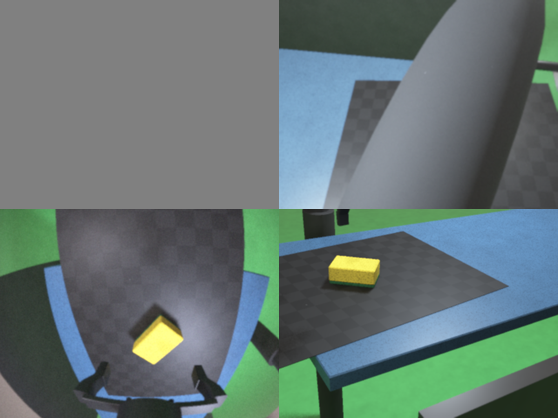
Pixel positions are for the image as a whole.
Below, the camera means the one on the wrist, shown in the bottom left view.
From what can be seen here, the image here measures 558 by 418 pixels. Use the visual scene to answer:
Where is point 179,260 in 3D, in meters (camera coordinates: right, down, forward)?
(0.070, -0.096, 0.232)

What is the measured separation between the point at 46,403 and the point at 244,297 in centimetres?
87.2

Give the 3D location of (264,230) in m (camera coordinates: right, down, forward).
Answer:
(1.093, -0.775, 0.712)

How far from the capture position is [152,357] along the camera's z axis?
0.28 metres

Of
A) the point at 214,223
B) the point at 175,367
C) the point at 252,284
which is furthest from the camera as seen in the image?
the point at 175,367

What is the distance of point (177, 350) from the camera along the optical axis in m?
0.32

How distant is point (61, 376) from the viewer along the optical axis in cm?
64.5

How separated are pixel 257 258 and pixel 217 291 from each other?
116.0 cm

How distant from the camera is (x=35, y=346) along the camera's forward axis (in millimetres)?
481

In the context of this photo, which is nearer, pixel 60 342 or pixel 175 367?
pixel 175 367

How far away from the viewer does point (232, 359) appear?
31.7cm

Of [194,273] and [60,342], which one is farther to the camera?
[60,342]

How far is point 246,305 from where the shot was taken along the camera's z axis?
0.25 meters

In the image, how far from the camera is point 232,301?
249mm

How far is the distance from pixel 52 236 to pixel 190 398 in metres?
1.53

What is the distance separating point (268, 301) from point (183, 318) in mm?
1423

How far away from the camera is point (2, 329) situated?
31.2 centimetres
